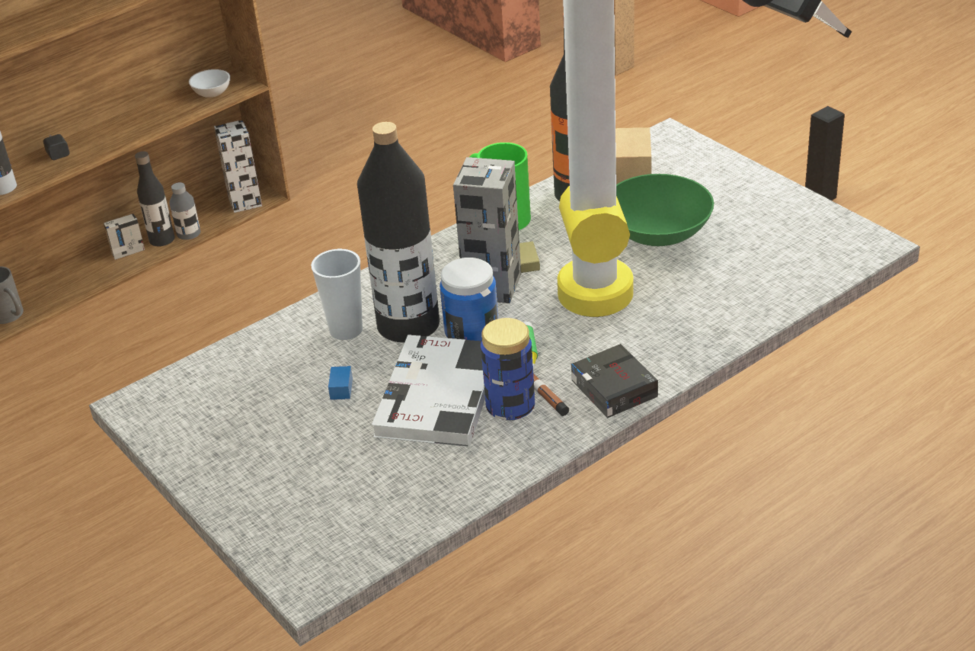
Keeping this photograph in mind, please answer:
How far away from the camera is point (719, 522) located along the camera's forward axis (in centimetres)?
262.2

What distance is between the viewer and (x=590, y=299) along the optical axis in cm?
199.5

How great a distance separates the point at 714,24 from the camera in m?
4.14

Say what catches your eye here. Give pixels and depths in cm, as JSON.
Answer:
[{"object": "bottle", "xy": [397, 239], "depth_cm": 189.4}, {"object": "book", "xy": [433, 392], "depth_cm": 187.8}]

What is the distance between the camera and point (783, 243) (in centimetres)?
212.4

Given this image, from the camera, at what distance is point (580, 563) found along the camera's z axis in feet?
8.42

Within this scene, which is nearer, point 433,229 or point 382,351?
point 382,351

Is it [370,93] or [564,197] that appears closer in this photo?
[564,197]

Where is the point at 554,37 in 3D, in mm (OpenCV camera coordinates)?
(188, -812, 4135)

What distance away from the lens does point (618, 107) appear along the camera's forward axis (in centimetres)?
380.6

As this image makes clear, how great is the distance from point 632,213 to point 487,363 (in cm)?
49.0

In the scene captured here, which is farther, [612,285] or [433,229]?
[433,229]

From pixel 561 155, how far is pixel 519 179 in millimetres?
90

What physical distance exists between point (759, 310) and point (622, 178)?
36.2 cm

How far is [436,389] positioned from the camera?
1.88m

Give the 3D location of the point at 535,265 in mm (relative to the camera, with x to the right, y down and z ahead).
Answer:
(69, -86, 2103)

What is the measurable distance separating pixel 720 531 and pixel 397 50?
2023 millimetres

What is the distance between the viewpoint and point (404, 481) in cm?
178.4
